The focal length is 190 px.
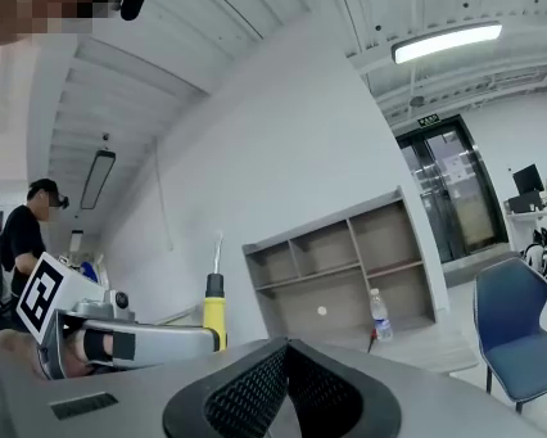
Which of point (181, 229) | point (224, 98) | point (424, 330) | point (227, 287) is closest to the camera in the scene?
point (424, 330)

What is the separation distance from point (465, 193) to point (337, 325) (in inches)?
130.97

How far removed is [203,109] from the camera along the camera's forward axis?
156.5 centimetres

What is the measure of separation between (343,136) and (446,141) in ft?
10.400

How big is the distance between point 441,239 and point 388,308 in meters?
2.810

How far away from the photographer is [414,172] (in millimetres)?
2830

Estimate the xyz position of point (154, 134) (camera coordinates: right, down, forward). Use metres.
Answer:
(-1.311, -0.953, 1.935)

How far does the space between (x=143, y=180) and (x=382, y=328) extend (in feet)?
8.609

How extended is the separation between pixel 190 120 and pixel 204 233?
106.1 centimetres

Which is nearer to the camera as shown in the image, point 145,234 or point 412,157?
point 145,234

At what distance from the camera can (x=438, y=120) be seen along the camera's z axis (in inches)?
81.22

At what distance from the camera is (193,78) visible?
1.412 metres

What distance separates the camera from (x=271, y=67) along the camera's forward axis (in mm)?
1218

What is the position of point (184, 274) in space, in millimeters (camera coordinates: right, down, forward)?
(-784, 466, 1579)

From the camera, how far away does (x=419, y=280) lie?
2.355 feet

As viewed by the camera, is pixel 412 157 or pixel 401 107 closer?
pixel 401 107

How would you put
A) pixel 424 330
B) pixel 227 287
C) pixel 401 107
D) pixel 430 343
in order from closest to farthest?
pixel 430 343 < pixel 424 330 < pixel 227 287 < pixel 401 107

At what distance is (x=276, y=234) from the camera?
110.9 cm

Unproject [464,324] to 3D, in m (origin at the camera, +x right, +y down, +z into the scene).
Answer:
(1.907, 1.012, 1.236)

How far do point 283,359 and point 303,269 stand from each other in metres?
0.893

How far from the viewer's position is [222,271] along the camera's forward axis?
1.332 metres

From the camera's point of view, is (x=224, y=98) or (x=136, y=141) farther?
(x=136, y=141)

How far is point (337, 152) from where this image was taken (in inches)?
37.44
